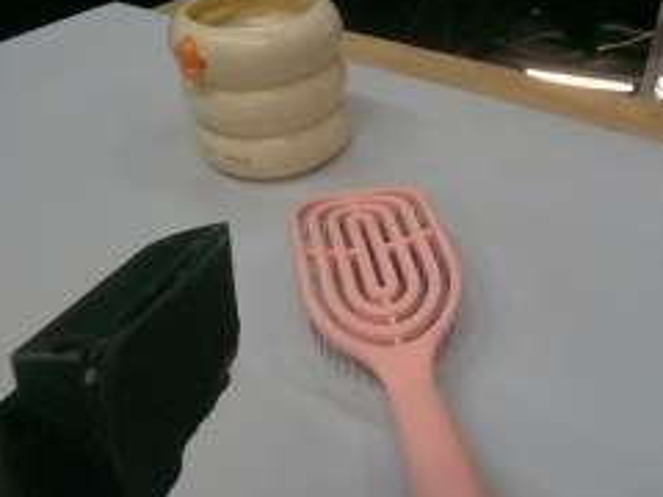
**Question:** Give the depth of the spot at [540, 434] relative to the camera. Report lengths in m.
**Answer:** 0.236 m.

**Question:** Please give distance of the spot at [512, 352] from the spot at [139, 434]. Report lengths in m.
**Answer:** 0.224 m.

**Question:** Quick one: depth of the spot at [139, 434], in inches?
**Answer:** 2.9 in.

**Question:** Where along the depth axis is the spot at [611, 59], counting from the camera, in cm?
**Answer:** 181.4 cm.

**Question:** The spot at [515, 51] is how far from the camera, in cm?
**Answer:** 189.4 cm.

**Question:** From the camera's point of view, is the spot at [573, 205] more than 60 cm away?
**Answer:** Nope.

